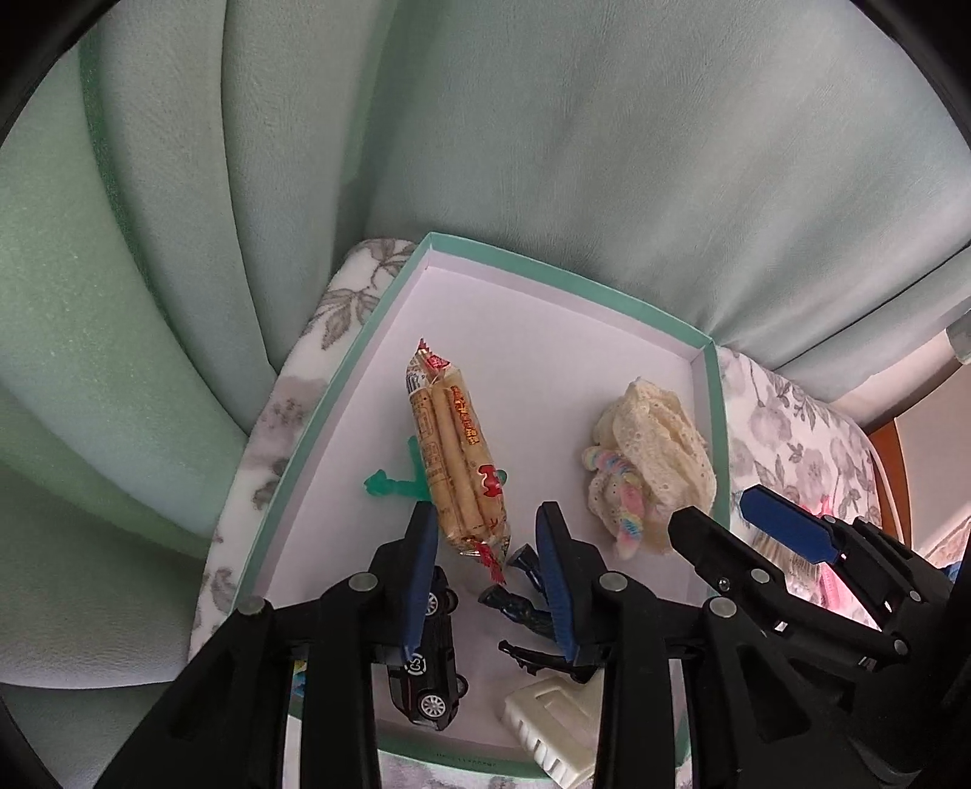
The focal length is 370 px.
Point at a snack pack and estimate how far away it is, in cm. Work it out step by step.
Position in the image: (460, 470)
Edges: (425, 472), (489, 453)
Size in the image = √((489 - 425)² + (472 - 453)²) = 67 px
Actual size ≈ 2.5 cm
Distance from the camera = focal length · actual size / size in the image = 370 · 2.5 / 67 = 13.8 cm
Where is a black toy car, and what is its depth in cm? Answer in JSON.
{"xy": [426, 686], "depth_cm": 11.7}
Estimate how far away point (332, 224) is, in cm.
21.5
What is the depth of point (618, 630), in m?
0.06
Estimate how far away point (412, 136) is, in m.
0.17
